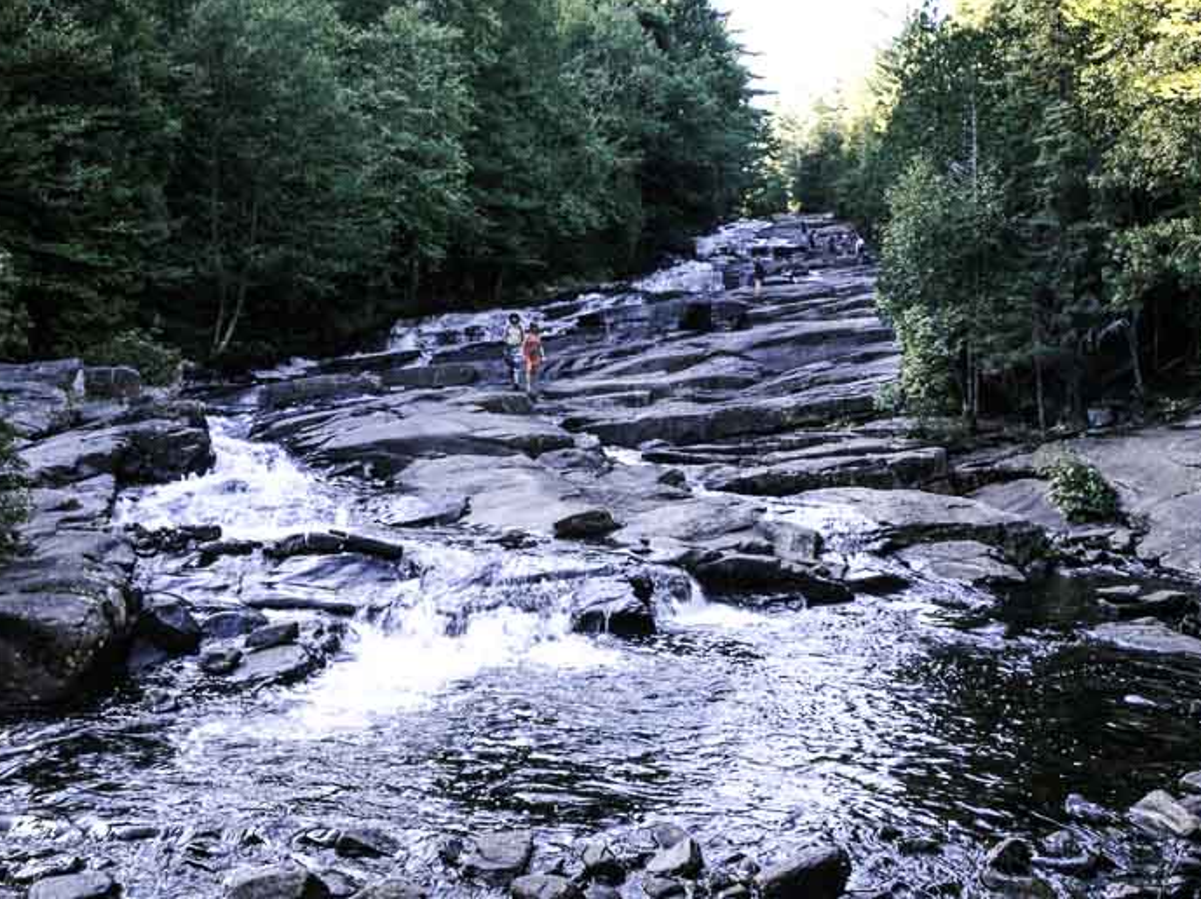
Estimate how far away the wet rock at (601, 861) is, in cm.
618.4
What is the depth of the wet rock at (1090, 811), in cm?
719.9
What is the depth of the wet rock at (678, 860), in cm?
627.0
